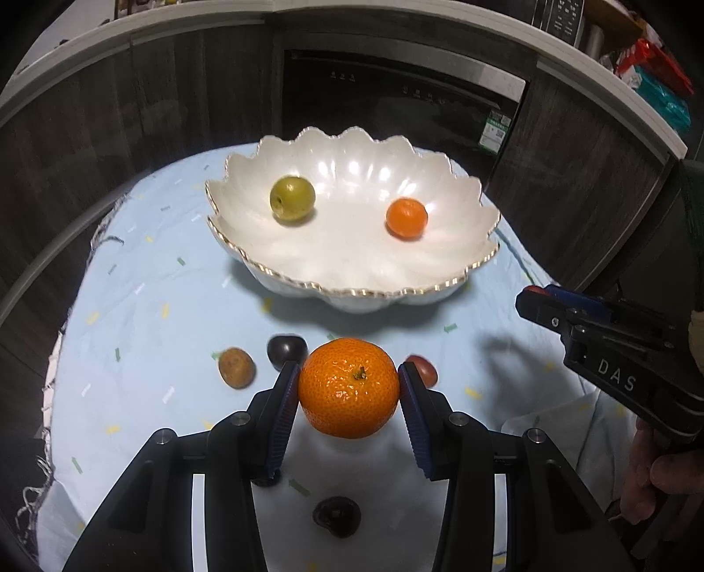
Camera's view: is leftward or rightward the way to push the small orange at pixel (407, 218) so it ends up touching the green fruit at pixel (292, 198)? Answer in JSON.
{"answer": "leftward"}
If the green fruit at pixel (292, 198) were pushed directly away from the small orange at pixel (407, 218), would it move to the right or left in the image? Answer in JSON.
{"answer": "left"}
Would a camera move just long enough to touch the mandarin at pixel (348, 387) be too short to touch the green fruit at pixel (292, 198)? Answer in JSON.
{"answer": "yes"}
